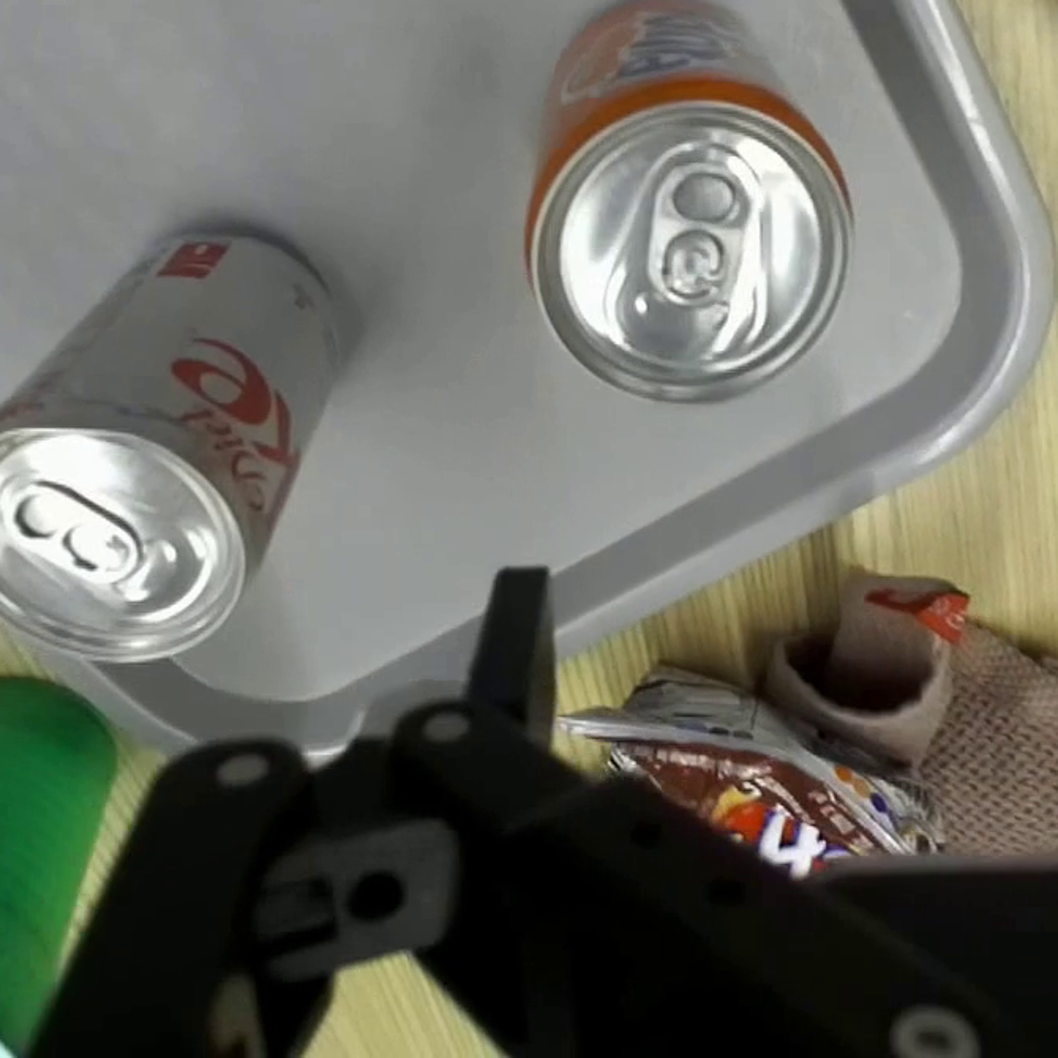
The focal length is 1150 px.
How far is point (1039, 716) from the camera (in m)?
0.36
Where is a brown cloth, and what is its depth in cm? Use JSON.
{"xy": [1054, 755], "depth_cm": 35.7}
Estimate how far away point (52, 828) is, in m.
0.33
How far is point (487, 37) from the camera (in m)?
0.27
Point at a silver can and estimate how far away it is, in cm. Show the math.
Location: (120, 483)
Edge pixels: (34, 374), (278, 513)
Size in the image = sqrt((278 - 34)^2 + (513 - 374)^2) = 281 px
Physical size ≈ 5.1 cm
Depth = focal length * physical size / size in the image = 1150 * 5.1 / 281 = 20.9 cm
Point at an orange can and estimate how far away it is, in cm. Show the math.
Location: (689, 223)
Edge pixels: (536, 175), (851, 226)
Size in the image = sqrt((851 - 536)^2 + (226 - 175)^2) = 319 px
Physical size ≈ 5.3 cm
Depth = focal length * physical size / size in the image = 1150 * 5.3 / 319 = 19.1 cm
